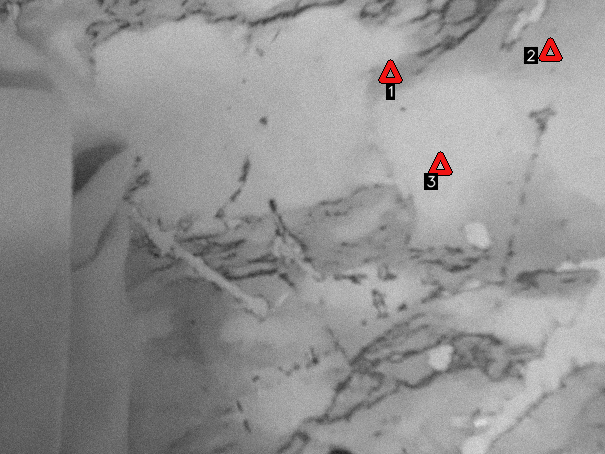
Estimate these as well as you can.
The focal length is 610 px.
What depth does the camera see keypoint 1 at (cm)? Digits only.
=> 13.3
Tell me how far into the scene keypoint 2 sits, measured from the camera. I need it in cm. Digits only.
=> 14.0
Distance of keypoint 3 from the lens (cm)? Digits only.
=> 13.6
